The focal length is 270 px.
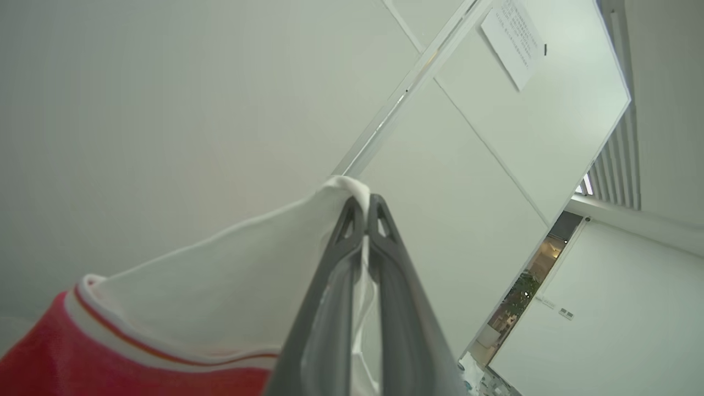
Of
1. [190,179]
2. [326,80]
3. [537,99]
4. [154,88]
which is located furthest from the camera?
[537,99]

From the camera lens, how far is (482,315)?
1.272 m

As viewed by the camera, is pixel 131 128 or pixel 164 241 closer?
pixel 131 128

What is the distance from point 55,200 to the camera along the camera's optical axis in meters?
0.526

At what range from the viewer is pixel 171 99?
1.879 ft

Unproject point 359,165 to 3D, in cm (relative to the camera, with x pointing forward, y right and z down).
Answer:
(80.2, 2.3, -6.9)

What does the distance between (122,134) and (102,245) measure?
0.257 m

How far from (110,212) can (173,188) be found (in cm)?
13.6

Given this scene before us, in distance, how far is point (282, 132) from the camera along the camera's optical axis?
2.274 feet

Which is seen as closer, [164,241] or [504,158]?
[164,241]

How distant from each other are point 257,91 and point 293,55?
124 mm

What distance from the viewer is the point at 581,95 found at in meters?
1.117

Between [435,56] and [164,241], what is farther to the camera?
[435,56]

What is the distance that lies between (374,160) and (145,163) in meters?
0.576

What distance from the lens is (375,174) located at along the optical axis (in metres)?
0.836

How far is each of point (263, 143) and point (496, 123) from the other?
809 mm

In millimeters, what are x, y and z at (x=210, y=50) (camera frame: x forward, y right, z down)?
(581, -309, -302)

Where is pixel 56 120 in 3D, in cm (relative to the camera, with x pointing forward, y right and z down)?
(49.6, -57.8, -13.2)

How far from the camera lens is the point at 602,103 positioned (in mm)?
1194

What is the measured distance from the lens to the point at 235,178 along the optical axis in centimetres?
67.3

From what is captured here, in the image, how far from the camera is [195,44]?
1.855 feet

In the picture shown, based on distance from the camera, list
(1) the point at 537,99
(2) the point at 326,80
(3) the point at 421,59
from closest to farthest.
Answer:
1. (2) the point at 326,80
2. (3) the point at 421,59
3. (1) the point at 537,99

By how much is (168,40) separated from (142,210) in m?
0.377
